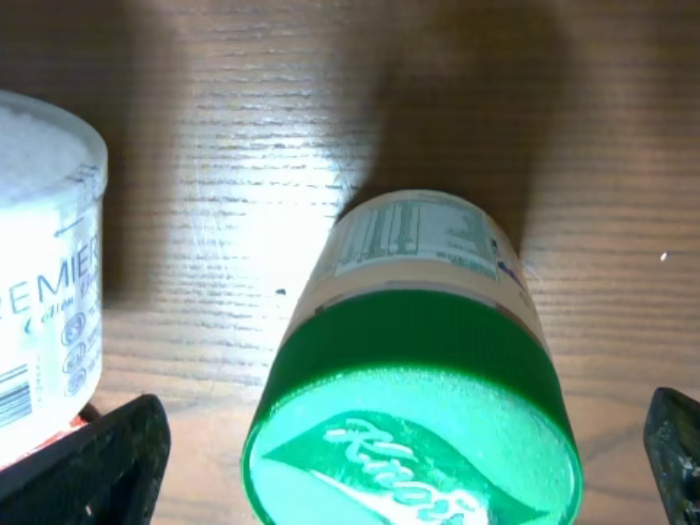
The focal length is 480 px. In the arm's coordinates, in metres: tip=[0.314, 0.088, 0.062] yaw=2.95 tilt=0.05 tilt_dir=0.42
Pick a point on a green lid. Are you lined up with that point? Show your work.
Green lid: at (410, 429)
Going straight down, the gripper lands at: (397, 434)
Offset right in the picture ≈ 0.003 m
Offset up in the picture ≈ 0.010 m
Picture right, in the arm's axes = (cos(yaw), sin(yaw)) = (cos(2.95), sin(2.95)) = (-0.982, 0.190)
Picture up, in the arm's axes = (-sin(yaw), cos(yaw)) = (-0.190, -0.982)
Move = offset right × picture right + offset up × picture up = 0.003 × (-0.982, 0.190) + 0.010 × (-0.190, -0.982) = (-0.005, -0.009) m
Goal = tip + move = (0.314, 0.088) + (-0.005, -0.009) = (0.309, 0.079) m
Distance to move = √((-0.005)² + (-0.009)²) = 0.010 m
Lined up (within 0.02 m)? 0.010 < 0.02, so yes
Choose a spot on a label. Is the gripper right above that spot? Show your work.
Label: at (417, 239)
Going straight down, the gripper lands at: (397, 434)
Offset right in the picture ≈ 0.004 m
Offset up in the picture ≈ 0.026 m
Picture right, in the arm's axes = (cos(yaw), sin(yaw)) = (cos(2.95), sin(2.95)) = (-0.982, 0.190)
Picture up, in the arm's axes = (-sin(yaw), cos(yaw)) = (-0.190, -0.982)
Move = offset right × picture right + offset up × picture up = 0.004 × (-0.982, 0.190) + 0.026 × (-0.190, -0.982) = (-0.009, -0.025) m
Goal = tip + move = (0.314, 0.088) + (-0.009, -0.025) = (0.305, 0.063) m
Distance to move = √((-0.009)² + (-0.025)²) = 0.027 m
Lined up (within 0.02 m)? 0.027 ≥ 0.02, so no
